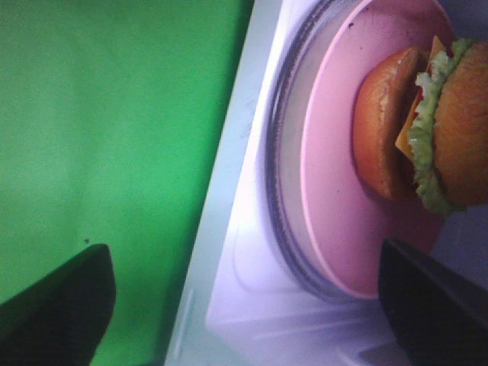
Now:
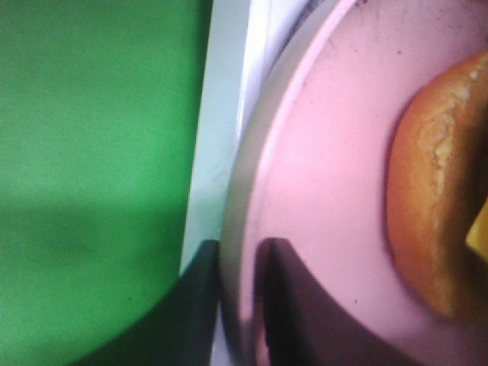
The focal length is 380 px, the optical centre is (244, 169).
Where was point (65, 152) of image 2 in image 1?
[168, 66]
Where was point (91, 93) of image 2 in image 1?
[187, 36]
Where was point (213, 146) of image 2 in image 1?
[250, 80]
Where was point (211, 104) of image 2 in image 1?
[252, 57]
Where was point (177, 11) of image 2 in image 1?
out of view
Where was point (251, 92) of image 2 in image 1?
[277, 53]
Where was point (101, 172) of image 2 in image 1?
[182, 83]
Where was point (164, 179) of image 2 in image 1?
[212, 97]
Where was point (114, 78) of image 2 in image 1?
[199, 30]
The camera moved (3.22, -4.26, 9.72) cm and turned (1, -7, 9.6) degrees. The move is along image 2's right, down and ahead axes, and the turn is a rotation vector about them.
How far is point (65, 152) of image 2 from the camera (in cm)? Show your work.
Same point in image 1: (168, 66)
Lens distortion: small
Corrected for the turn = (168, 66) rotated by (-1, 7, -9.6) degrees = (200, 85)
Disparity in x = 200 - 65 = 135 px
Pixels from centre = 200 - 244 = -44 px
Depth = (focal length * move right - pixels from centre * move ahead) / disparity = (380 * 3.22 - (-44) * 9.72) / 135 = (1223.6 - (-427.68)) / 135 = 1651.28 / 135 = 12.2 cm
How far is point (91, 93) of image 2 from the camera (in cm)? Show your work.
Same point in image 1: (187, 36)
Lens distortion: small
Corrected for the turn = (187, 36) rotated by (-1, 7, -9.6) degrees = (213, 52)
Disparity in x = 213 - 91 = 122 px
Pixels from centre = 213 - 244 = -31 px
Depth = (focal length * move right - pixels from centre * move ahead) / disparity = (380 * 3.22 - (-31) * 9.72) / 122 = (1223.6 - (-301.32)) / 122 = 1524.92 / 122 = 12.5 cm
